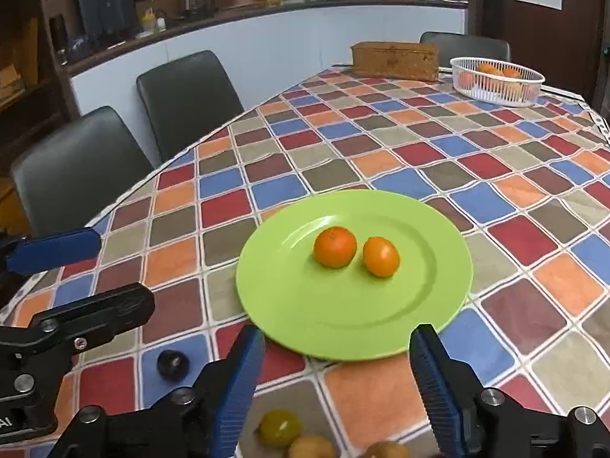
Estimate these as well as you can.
Viewing this photo on a small screen that starts at the top and scrolls down, which of the smoother orange @ column 379, row 252 or the dark fruit @ column 173, row 363 comes into view last?
=> the dark fruit
Suppose a robot drags the dark fruit @ column 173, row 363 a little to the left. Relative to the image, is that away from the centre or toward the centre?
=> away from the centre
If objects in the photo were listed from top to bottom, which of the smoother orange @ column 379, row 252 or the dark fruit @ column 173, row 363 would come later?
=> the dark fruit
To grab the dark fruit @ column 173, row 363 from the side while staying clear of the smoother orange @ column 379, row 252, approach from its right or left side, camera's view?
=> left
